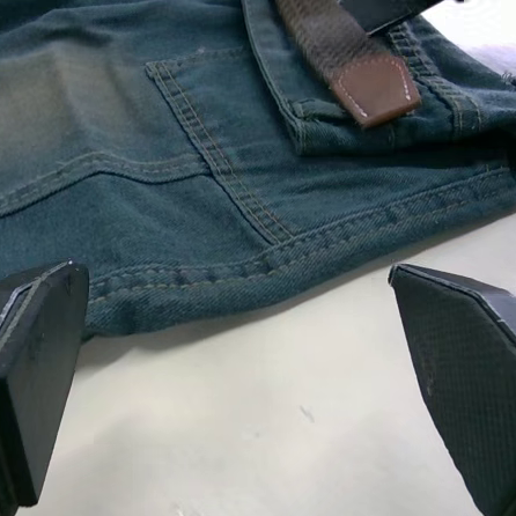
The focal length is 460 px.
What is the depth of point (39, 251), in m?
0.153
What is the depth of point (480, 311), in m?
0.071
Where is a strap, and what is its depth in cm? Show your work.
Location: (373, 86)
Edges: (320, 75), (368, 36)
Apparent size = √((368 - 320)² + (75 - 36)²) = 62 px
Actual size ≈ 2.5 cm
Depth = focal length · actual size / apparent size = 460 · 2.5 / 62 = 18.5 cm
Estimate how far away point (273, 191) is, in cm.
16.8
